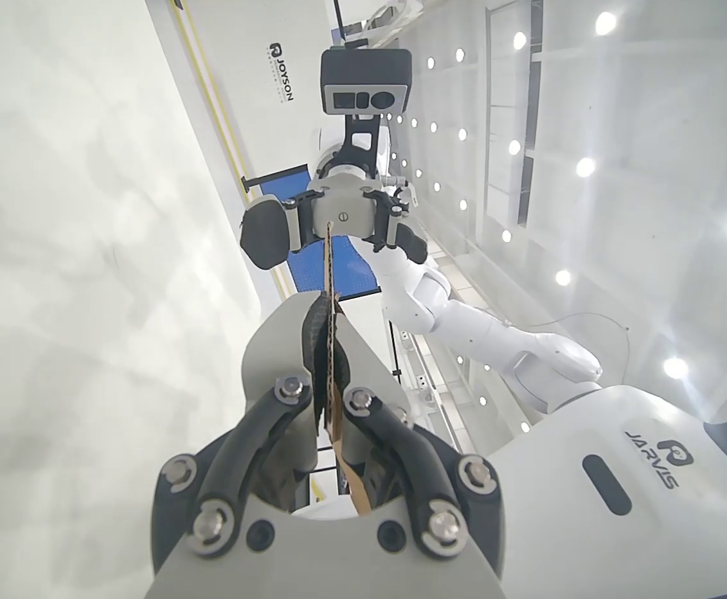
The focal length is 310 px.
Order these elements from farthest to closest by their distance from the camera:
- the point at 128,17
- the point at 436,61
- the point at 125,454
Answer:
the point at 436,61 > the point at 128,17 > the point at 125,454

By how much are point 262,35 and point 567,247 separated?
172.92 inches

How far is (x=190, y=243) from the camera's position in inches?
15.98

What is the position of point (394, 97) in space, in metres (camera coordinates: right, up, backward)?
(0.023, 0.149, -0.235)

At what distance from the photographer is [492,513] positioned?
0.07m

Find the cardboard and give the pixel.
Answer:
(326, 264)

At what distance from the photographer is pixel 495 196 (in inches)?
217.25

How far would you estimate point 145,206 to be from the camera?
0.32 meters

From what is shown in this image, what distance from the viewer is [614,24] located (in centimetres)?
321.4

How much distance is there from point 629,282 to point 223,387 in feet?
15.80

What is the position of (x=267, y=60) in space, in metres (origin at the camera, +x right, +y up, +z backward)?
(-0.745, 1.869, -2.369)

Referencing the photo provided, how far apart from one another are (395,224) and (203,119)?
2740mm

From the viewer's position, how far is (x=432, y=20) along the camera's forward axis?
5605mm

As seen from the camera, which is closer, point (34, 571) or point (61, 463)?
point (34, 571)

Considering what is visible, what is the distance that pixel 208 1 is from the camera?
2.14 m

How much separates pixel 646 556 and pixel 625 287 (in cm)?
463.4

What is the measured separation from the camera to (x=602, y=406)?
1.363ft

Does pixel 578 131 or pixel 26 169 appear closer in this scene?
pixel 26 169
